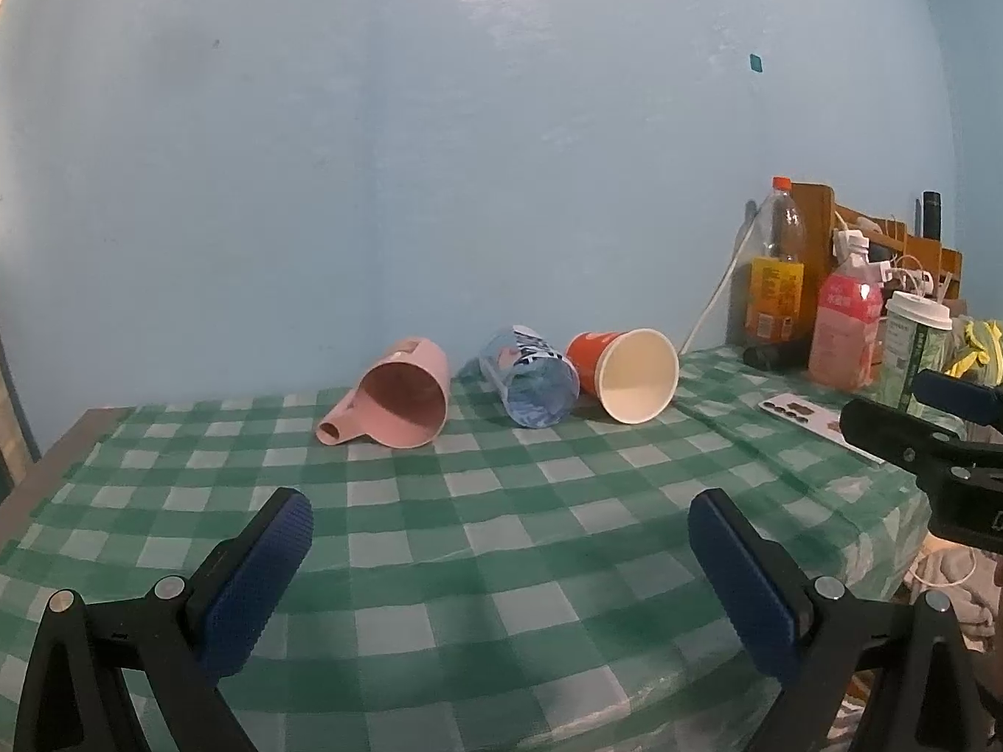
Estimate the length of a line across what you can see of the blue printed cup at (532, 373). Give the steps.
True span ≈ 6.5 cm
Opposite edges: (498, 395), (563, 355)
Apparent span = √((563 - 498)² + (395 - 355)²) = 76 px
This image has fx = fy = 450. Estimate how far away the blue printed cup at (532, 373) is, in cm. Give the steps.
Depth = focal length · true span / apparent span = 450 · 6.5 / 76 = 38.5 cm
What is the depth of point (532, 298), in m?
0.525
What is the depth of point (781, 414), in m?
0.400
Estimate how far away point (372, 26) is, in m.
0.375
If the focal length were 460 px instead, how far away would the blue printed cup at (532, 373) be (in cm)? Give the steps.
Depth = focal length · true span / apparent span = 460 · 6.5 / 76 = 39.3 cm
